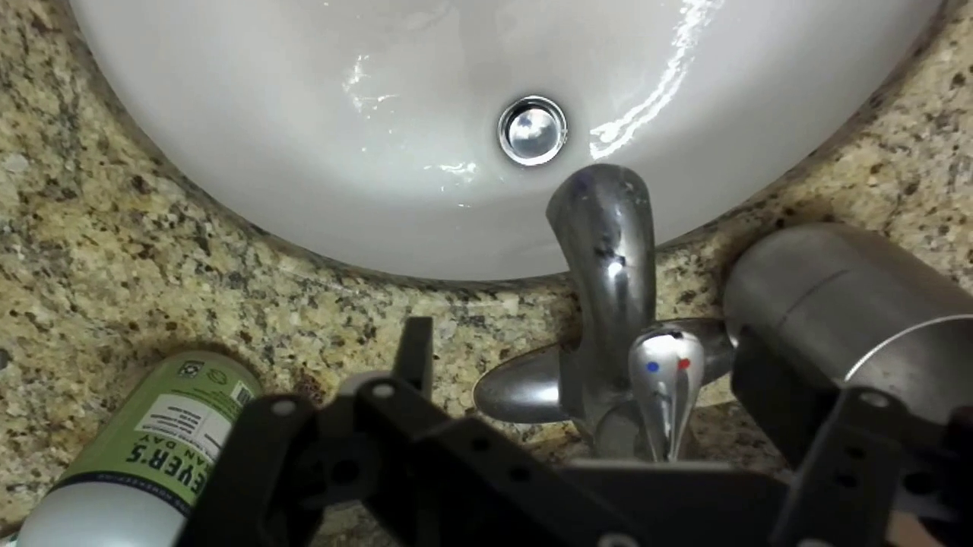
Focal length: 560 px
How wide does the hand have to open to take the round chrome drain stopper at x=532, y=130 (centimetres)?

3.7 cm

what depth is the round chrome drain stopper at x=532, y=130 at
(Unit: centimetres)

30.2 cm

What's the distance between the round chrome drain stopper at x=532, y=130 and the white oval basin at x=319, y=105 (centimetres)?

11.1 cm

